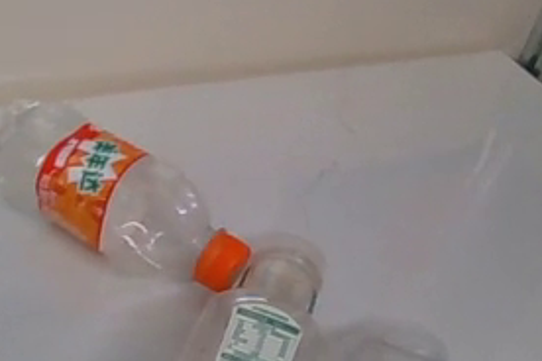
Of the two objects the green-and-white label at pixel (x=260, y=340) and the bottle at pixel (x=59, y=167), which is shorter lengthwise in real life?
The green-and-white label
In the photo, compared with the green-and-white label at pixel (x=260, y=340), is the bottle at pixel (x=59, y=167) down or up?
Up
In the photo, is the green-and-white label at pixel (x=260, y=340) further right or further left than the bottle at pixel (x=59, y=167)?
Right
